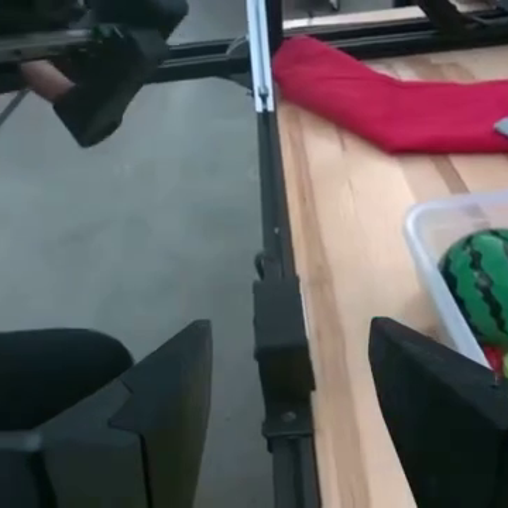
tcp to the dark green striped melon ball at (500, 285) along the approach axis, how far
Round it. approximately 10 centimeters
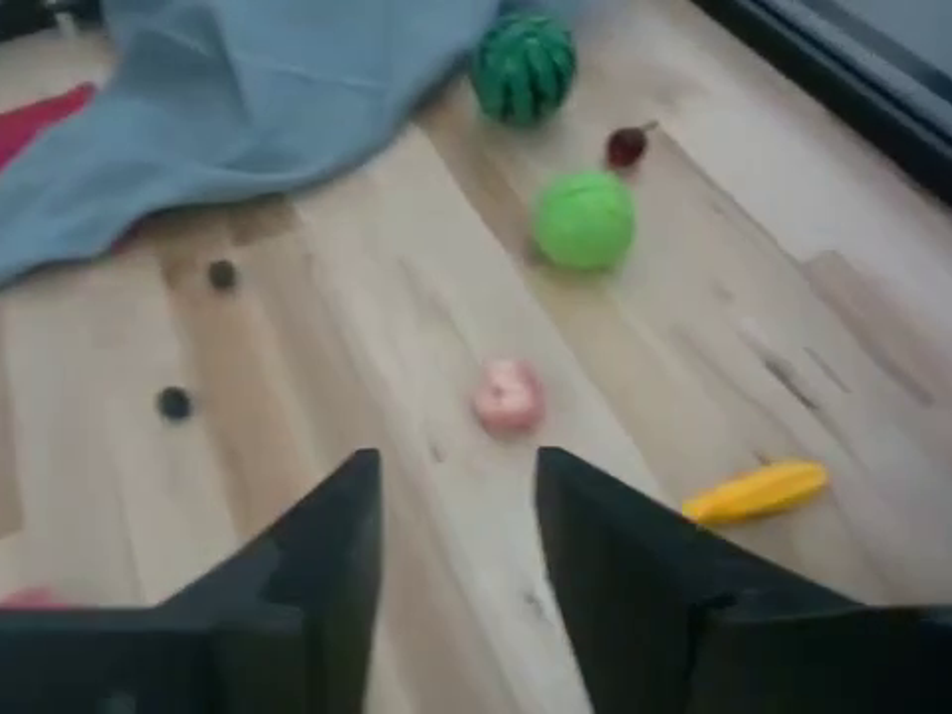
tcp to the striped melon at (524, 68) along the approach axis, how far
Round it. approximately 29 centimeters
